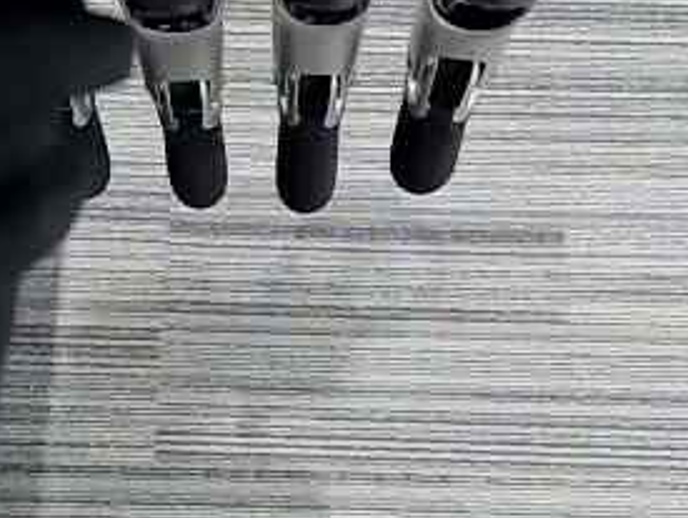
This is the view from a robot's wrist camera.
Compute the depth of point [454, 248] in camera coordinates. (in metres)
About 0.662 metres.
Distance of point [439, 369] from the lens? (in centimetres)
62.6 centimetres or so.
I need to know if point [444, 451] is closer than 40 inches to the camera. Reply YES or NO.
YES
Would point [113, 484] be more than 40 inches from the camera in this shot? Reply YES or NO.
NO
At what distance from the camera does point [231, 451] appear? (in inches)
The camera is 23.1 inches from point [231, 451].
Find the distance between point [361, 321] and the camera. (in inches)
Roughly 24.9 inches from the viewpoint.
